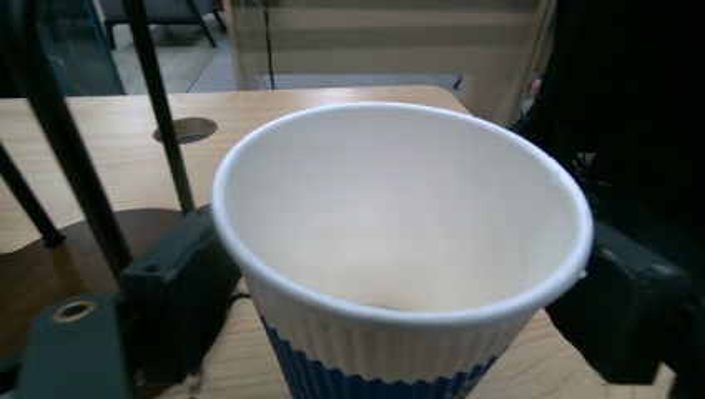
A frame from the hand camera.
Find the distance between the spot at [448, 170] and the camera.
~0.113 meters

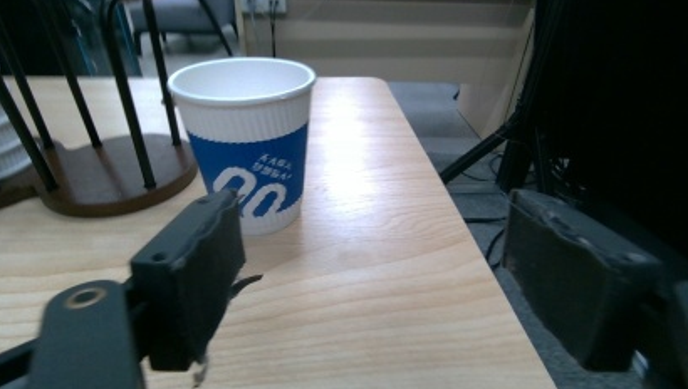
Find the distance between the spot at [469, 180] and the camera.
~1.557 meters

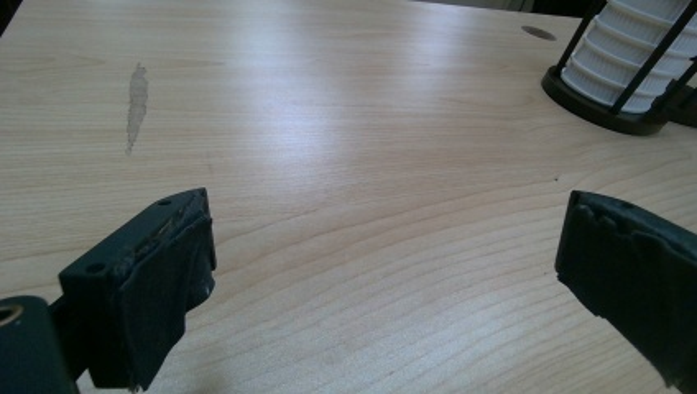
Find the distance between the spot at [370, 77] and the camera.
~0.275 meters

